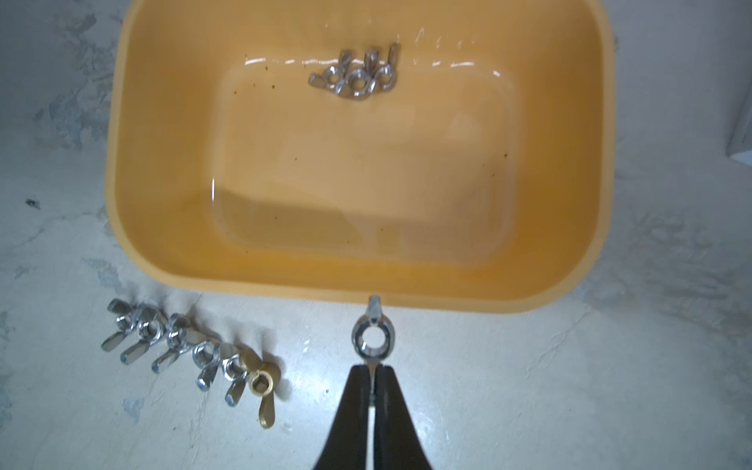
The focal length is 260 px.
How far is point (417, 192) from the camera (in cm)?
19.1
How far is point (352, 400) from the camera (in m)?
0.077
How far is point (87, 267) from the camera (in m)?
0.207
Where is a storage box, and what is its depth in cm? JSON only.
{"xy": [155, 142], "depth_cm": 15.6}
